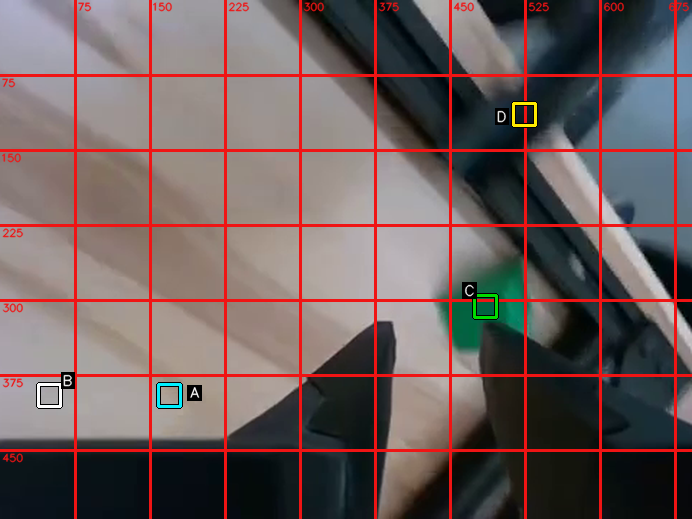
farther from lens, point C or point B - Point C.
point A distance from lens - 6.7 in.
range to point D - 5.5 in.
